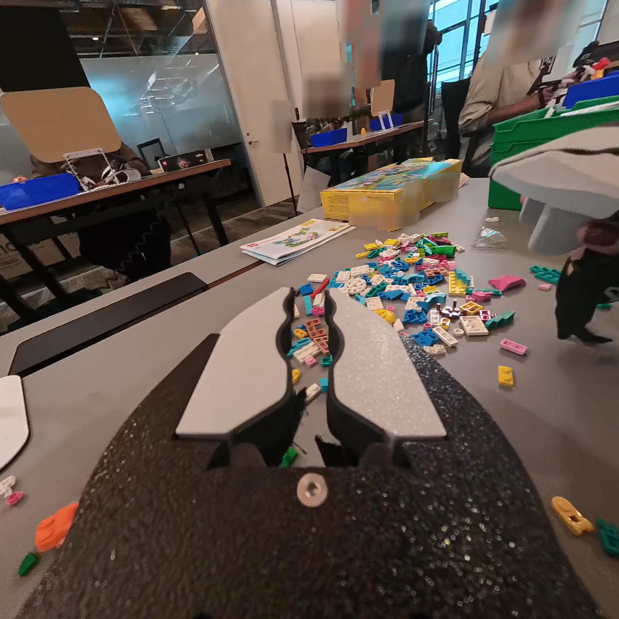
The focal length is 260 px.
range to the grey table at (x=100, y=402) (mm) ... 247
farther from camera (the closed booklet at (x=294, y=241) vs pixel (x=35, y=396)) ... closed booklet at (x=294, y=241)
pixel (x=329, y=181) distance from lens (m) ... 2.714
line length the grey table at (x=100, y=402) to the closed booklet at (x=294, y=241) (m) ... 0.378
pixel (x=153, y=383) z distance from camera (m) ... 0.256
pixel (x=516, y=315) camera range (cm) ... 24.1
